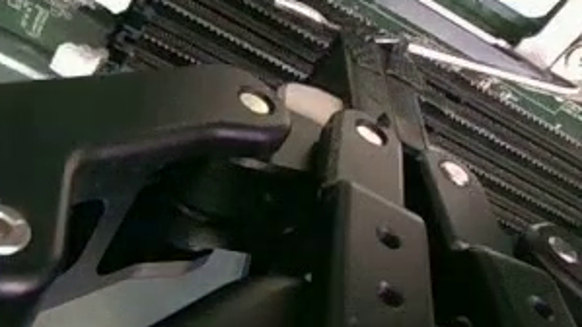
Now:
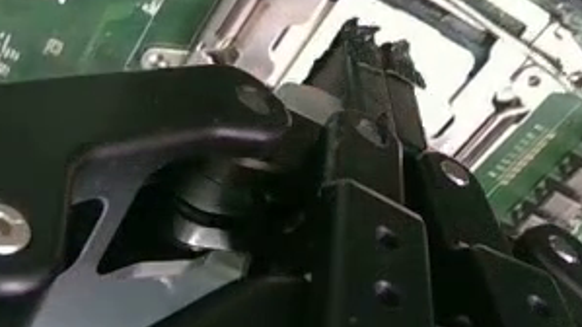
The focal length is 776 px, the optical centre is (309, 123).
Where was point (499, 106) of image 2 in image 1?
out of view
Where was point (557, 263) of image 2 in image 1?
on the gripper
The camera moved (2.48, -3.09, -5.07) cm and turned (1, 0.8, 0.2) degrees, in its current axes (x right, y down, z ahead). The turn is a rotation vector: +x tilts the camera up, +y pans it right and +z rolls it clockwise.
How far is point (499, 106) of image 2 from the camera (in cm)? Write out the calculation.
In image 1: out of view, so can't triangulate
Depth by eye ≈ 20.2 cm
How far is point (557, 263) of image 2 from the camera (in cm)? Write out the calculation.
In image 1: it moves with the camera, so can't triangulate
Depth by eye ≈ 11.4 cm
